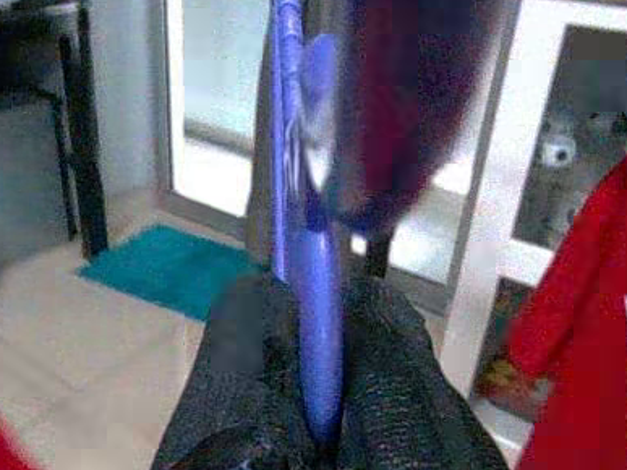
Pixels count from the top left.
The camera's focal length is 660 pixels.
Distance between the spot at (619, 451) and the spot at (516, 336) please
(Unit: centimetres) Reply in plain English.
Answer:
approx 13.7 centimeters
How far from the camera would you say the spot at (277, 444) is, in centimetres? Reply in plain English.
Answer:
Roughly 6.3 centimeters from the viewpoint.
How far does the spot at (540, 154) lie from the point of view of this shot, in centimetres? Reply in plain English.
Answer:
Somewhere near 97.2 centimeters.
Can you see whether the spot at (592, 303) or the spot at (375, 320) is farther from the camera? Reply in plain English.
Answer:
It's the spot at (592, 303).
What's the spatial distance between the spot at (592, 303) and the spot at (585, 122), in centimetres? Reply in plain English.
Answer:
Approximately 51.5 centimeters.
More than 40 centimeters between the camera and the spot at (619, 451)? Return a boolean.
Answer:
True
